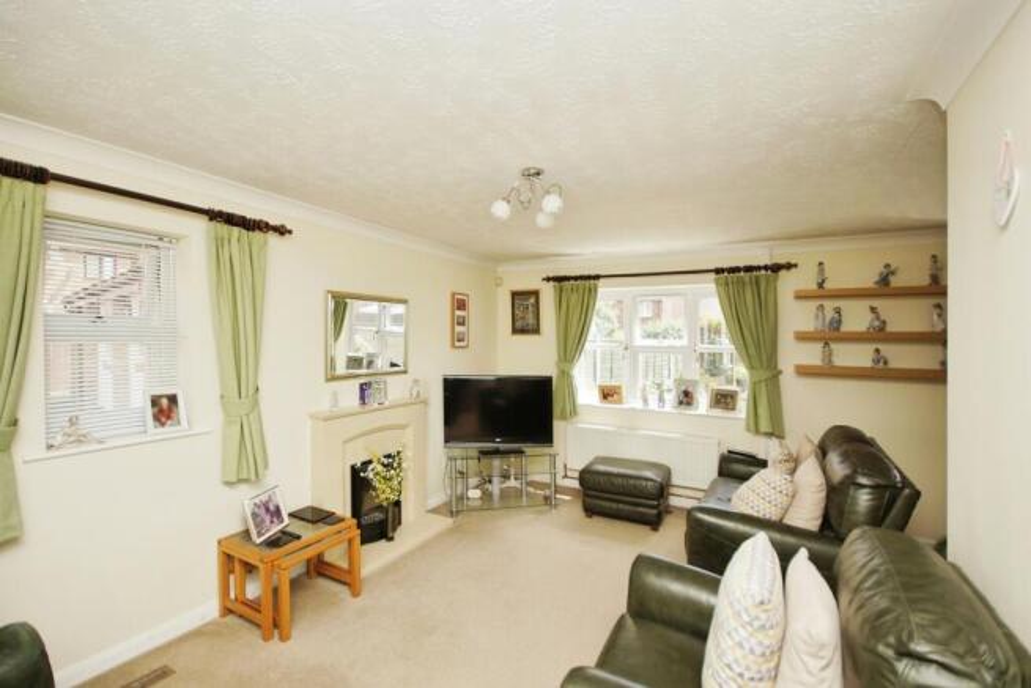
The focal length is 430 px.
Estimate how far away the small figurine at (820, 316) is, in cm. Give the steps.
Endpoints: (820, 303), (820, 330)
True size: about 22.4 cm
Size in the image = 330 - 303 = 27 px
Depth = focal length * true size / size in the image = 430 * 22.4 / 27 = 356.7 cm
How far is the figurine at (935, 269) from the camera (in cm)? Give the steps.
Endpoints: (935, 253), (935, 286)
True size: about 22.4 cm
Size in the image = 286 - 253 = 33 px
Depth = focal length * true size / size in the image = 430 * 22.4 / 33 = 291.9 cm
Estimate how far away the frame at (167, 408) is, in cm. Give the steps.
Endpoints: (167, 391), (167, 430)
True size: about 20.6 cm
Size in the image = 430 - 391 = 39 px
Depth = focal length * true size / size in the image = 430 * 20.6 / 39 = 227.1 cm
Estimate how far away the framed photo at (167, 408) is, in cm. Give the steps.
Endpoints: (167, 391), (167, 430)
True size: about 20.7 cm
Size in the image = 430 - 391 = 39 px
Depth = focal length * true size / size in the image = 430 * 20.7 / 39 = 228.2 cm
